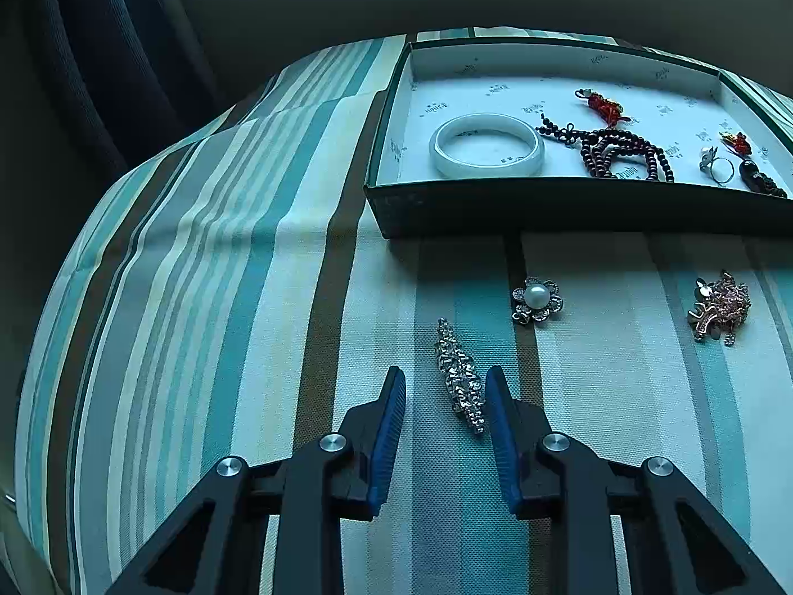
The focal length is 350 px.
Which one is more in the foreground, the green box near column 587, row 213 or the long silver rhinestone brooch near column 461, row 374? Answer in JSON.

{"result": "long silver rhinestone brooch"}

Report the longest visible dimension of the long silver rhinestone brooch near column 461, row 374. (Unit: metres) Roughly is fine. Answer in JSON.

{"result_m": 0.05}

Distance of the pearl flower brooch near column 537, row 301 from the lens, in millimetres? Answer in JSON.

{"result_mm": 137}

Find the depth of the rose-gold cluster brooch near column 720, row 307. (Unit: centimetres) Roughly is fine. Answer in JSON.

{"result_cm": 13}

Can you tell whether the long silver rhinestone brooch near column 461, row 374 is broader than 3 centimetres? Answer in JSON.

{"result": false}

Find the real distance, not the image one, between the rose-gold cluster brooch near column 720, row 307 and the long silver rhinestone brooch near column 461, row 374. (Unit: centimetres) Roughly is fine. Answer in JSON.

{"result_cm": 13}

